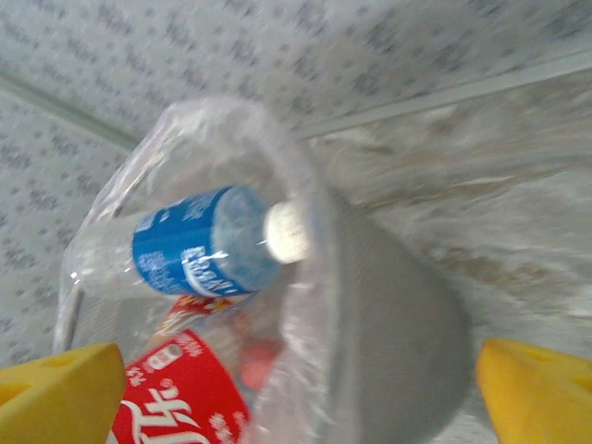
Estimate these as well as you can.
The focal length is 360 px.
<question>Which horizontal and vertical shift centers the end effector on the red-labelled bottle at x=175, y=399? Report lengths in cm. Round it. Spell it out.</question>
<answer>left by five centimetres, down by six centimetres</answer>
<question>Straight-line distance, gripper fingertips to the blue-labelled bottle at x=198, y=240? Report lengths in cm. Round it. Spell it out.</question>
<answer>ten centimetres</answer>
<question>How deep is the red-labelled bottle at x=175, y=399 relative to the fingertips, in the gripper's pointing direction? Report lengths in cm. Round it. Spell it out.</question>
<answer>three centimetres</answer>
